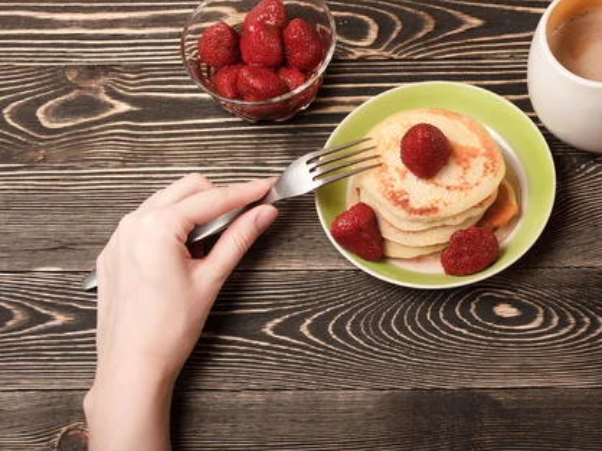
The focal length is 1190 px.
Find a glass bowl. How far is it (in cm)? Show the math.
Location: (234, 18)
Endpoints: (193, 12), (323, 72)
Size in the image = √((323 - 193)² + (72 - 12)²) = 143 px
Physical size ≈ 9.8 cm
Depth = focal length · physical size / size in the image = 1190 · 9.8 / 143 = 81.6 cm
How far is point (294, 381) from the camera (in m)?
0.766
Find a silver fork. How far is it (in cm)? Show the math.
Location: (288, 186)
Endpoints: (84, 287), (372, 146)
Size in the image = √((372 - 84)² + (287 - 146)²) = 321 px
Physical size ≈ 20.7 cm
Depth = focal length · physical size / size in the image = 1190 · 20.7 / 321 = 76.7 cm
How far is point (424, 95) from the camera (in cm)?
79.2
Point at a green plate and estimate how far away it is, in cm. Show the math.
Location: (511, 147)
Endpoints: (316, 193), (552, 164)
Size in the image = √((552 - 316)² + (193 - 164)²) = 238 px
Physical size ≈ 15.7 cm
Depth = focal length · physical size / size in the image = 1190 · 15.7 / 238 = 78.5 cm
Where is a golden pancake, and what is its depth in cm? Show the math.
Location: (439, 189)
Endpoints: (360, 192), (500, 152)
Size in the image = √((500 - 360)² + (192 - 152)²) = 146 px
Physical size ≈ 9.2 cm
Depth = focal length · physical size / size in the image = 1190 · 9.2 / 146 = 75.0 cm
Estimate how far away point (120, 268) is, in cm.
75.5
